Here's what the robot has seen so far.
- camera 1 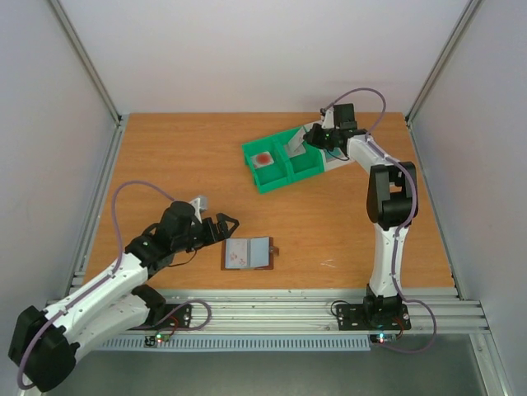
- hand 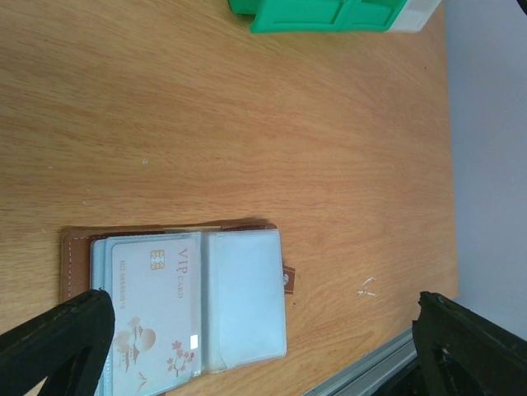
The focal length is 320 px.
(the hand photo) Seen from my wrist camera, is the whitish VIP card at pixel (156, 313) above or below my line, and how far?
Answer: Down by 0.074 m
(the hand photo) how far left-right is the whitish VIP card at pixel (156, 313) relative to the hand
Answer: Left by 0.064 m
